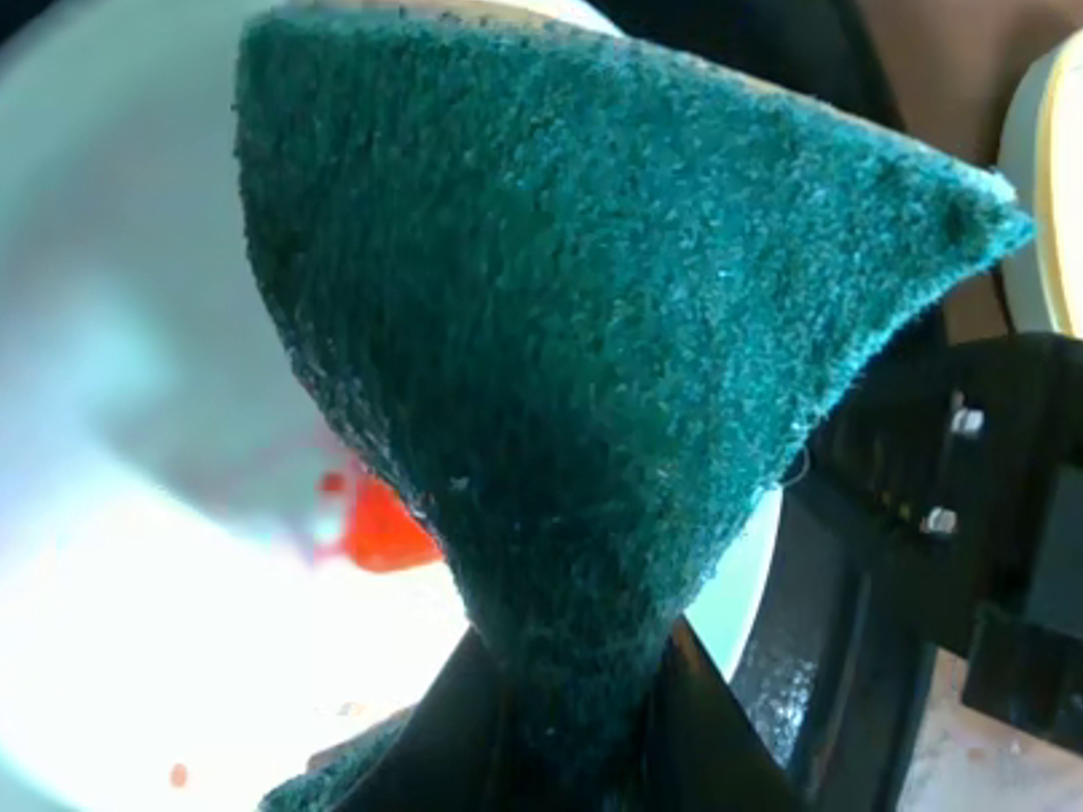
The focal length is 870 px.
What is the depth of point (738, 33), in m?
0.251
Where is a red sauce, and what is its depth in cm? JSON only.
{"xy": [379, 529], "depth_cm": 17.2}
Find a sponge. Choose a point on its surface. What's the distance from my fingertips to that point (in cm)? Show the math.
Where the fingertips would meet: pixel (569, 638), depth ≈ 9.5 cm
Sponge: pixel (599, 306), depth ≈ 6.8 cm
Forward = object depth - fingertip depth = 6.8 - 9.5 = -2.7 cm
Right of the fingertips ≈ 0.3 cm
Down from the fingertips ≈ -3.6 cm
Straight-line distance = √(forward² + right² + down²) = √((-2.7)² + 0.3² + (-3.6)²) = 4.5 cm
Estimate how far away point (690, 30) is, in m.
0.239
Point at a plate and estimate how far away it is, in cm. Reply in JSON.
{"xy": [38, 384], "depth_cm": 13.5}
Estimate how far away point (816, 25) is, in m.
0.259
